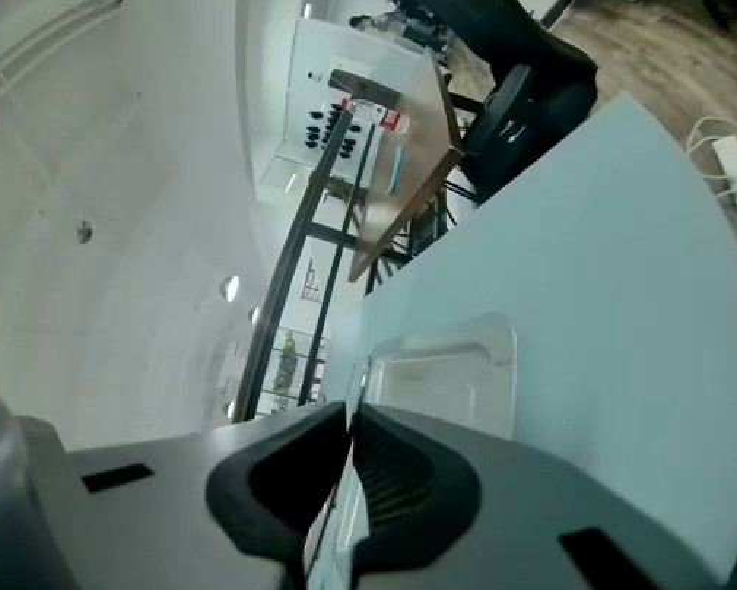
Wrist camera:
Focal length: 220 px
Can you estimate how far the surface at 299,159 is from the tray near 448,376?
(1) 74.8 inches (2) 118.0 inches (3) 47.4 inches (4) 186.0 inches
4
Can you estimate how far the surface at 356,105 is from the surface at 512,368?
(1) 19.2 inches (2) 11.9 inches (3) 31.1 inches (4) 7.3 inches
3
Can you estimate how far the surface at 174,276 is from the surface at 272,121?
(1) 222.4 inches (2) 130.5 inches
2
Can you estimate how far the surface at 412,171 is from the surface at 445,127?
(1) 7.9 inches (2) 5.0 inches (3) 3.2 inches
2
What depth does the camera see the tray near 448,376 at?
(1) 2.0 inches (2) 6.6 inches (3) 3.6 inches (4) 1.1 inches
2
